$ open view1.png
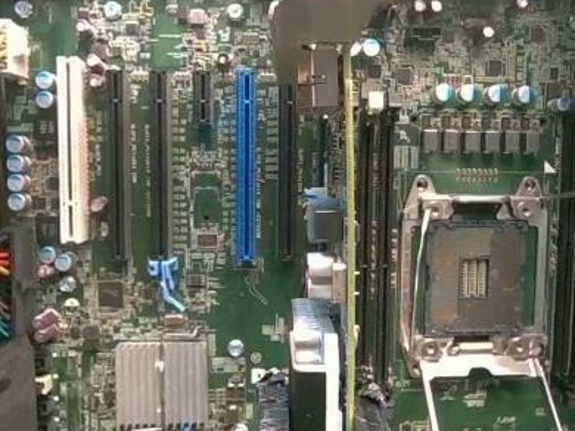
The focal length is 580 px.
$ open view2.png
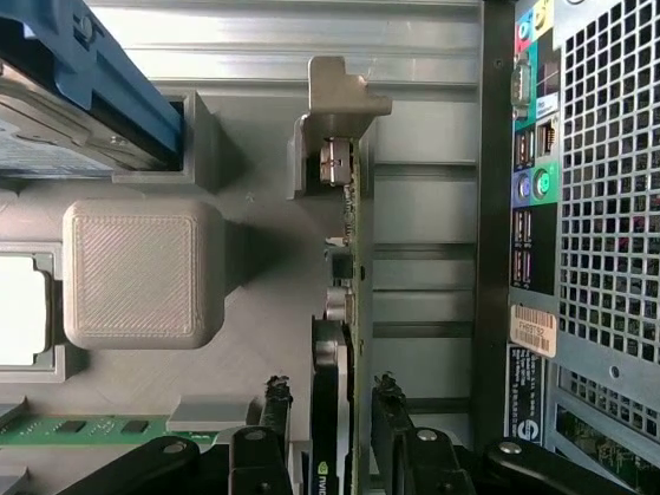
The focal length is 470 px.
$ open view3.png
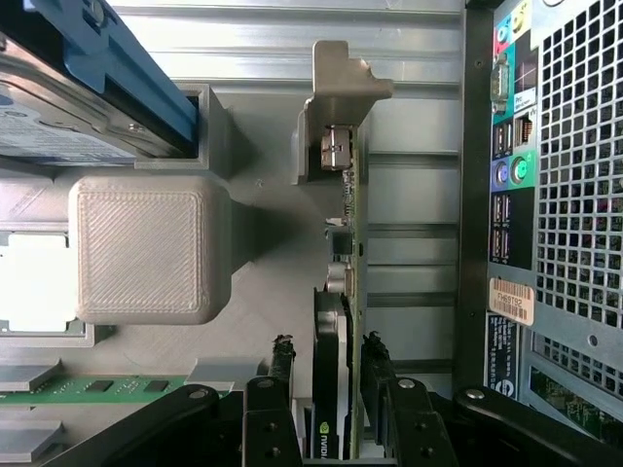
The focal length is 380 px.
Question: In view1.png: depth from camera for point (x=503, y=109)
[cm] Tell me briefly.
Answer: It's 29.0 cm away.

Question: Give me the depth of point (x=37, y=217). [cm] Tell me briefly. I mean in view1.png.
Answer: Point (x=37, y=217) sits about 27.9 cm away.

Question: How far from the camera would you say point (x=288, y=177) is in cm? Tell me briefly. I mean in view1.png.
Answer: Approximately 28.5 cm.

